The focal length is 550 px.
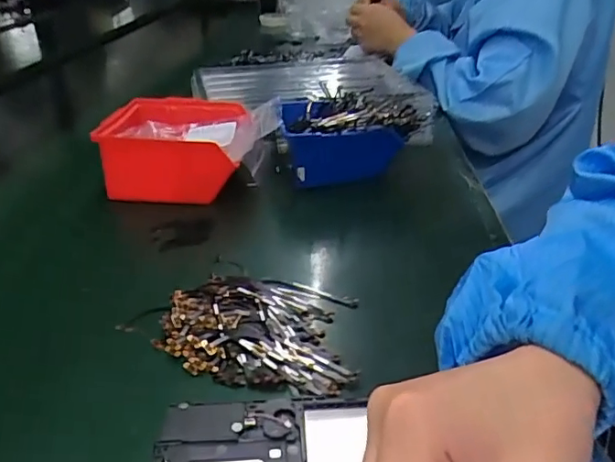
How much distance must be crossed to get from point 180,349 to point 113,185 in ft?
0.719

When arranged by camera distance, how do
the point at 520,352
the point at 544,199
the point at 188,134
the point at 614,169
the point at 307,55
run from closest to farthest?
the point at 520,352 → the point at 614,169 → the point at 188,134 → the point at 544,199 → the point at 307,55

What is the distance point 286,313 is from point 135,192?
0.215m

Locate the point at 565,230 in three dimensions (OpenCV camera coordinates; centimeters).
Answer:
(13.8, 0.0, 29.8)

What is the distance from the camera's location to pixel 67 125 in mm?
1365

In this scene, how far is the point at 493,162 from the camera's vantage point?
831 mm

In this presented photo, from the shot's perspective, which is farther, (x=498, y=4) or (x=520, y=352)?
(x=498, y=4)

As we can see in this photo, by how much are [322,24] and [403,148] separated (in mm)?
578

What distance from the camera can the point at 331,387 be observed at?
312 mm

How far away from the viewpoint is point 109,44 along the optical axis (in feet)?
4.337

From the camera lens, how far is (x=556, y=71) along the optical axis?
0.696 metres

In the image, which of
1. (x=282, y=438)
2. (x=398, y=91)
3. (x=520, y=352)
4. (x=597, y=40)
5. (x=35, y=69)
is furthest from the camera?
(x=35, y=69)

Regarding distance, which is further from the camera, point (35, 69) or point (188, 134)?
point (35, 69)

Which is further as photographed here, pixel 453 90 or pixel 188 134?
pixel 453 90

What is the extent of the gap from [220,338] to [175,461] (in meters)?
0.106

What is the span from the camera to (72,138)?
140.2cm

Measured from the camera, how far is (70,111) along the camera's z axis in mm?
1343

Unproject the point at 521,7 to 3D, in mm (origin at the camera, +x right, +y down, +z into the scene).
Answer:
(262, -273, 679)

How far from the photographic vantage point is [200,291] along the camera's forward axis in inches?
15.21

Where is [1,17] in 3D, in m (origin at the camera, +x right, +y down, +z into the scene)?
(-0.722, -0.502, 1.308)

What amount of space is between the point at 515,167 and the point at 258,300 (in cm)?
58.5

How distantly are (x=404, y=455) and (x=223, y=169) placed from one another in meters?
0.352

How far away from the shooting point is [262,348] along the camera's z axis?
33.4 cm
